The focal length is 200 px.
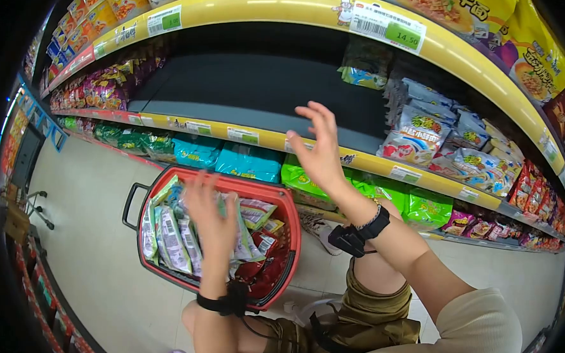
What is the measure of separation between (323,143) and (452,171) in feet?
1.008

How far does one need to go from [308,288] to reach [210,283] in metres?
0.546

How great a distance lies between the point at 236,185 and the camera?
509 mm

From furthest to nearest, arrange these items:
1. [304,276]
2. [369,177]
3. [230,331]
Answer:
[304,276]
[369,177]
[230,331]

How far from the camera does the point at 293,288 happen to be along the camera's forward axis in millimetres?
692

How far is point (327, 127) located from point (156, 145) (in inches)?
25.14

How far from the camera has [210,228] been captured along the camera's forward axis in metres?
0.295

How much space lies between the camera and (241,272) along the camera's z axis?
0.453 meters

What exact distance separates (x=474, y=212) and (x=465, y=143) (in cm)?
50.9

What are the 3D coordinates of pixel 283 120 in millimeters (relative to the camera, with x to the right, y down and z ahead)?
(0, -121, 413)

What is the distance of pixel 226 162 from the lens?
1.915ft

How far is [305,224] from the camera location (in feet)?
2.512

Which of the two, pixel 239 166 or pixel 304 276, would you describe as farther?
pixel 304 276

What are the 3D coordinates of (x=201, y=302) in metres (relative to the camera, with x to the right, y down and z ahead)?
(-0.150, 0.223, 0.277)

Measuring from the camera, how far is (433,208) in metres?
0.483

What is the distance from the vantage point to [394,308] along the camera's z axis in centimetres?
32.1

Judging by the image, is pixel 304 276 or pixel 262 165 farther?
pixel 304 276

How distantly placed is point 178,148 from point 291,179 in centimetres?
41.2

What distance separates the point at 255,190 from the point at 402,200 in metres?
0.436

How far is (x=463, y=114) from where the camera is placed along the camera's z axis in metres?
0.247

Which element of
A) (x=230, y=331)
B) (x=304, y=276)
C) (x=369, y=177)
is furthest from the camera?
(x=304, y=276)

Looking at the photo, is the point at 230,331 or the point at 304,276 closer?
the point at 230,331

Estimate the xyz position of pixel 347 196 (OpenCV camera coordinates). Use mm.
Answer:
(98, 30, 286)
